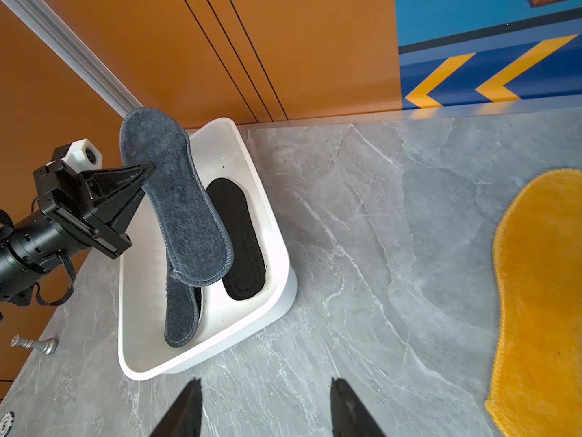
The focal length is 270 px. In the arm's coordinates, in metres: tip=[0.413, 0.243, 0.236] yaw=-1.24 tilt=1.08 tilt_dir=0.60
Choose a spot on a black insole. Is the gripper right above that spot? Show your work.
Black insole: at (246, 278)
Where the gripper would land: (369, 412)
Gap right in the image: about -0.136 m
Gap up in the image: about 0.150 m
Image right, in the arm's axes = (cos(yaw), sin(yaw)) = (cos(-1.24), sin(-1.24)) = (0.325, -0.946)
Image up, in the arm's axes = (-sin(yaw), cos(yaw)) = (0.946, 0.325)
Move = gap right * image right + gap up * image up = -0.136 * (0.325, -0.946) + 0.150 * (0.946, 0.325) = (0.098, 0.177) m
New position = tip + move = (0.413, 0.243) + (0.098, 0.177) = (0.511, 0.420) m
Length of the move = sqrt(0.098^2 + 0.177^2) = 0.202 m
Lined up (within 0.02 m)? 0.202 >= 0.02, so no
